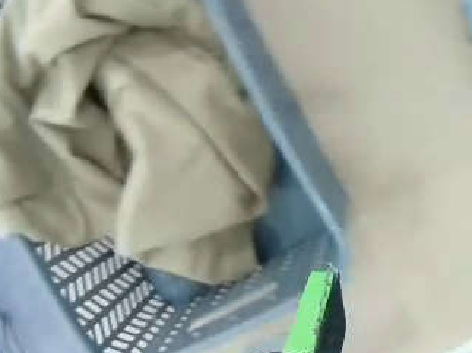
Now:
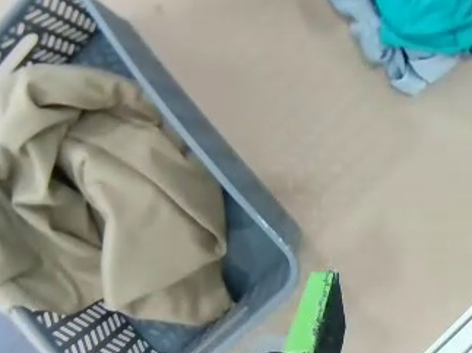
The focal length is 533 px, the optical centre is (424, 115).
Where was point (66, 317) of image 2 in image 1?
[69, 249]
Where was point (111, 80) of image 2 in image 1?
[174, 0]
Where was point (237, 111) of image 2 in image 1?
[310, 57]
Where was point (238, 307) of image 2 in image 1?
[263, 275]
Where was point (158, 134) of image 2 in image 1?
[216, 70]
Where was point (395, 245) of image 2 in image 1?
[450, 241]
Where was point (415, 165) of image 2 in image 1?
out of view
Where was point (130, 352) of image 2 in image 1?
[133, 295]
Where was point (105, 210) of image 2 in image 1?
[137, 147]
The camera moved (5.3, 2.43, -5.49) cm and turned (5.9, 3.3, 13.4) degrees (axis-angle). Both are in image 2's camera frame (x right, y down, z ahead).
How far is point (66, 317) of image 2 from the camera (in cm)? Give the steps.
Match in image 1: (69, 249)
Lens distortion: too large to triangulate
Depth ≈ 36.2 cm
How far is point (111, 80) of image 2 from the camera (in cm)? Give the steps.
Match in image 1: (174, 0)
Lens distortion: too large to triangulate
Depth ≈ 35.7 cm
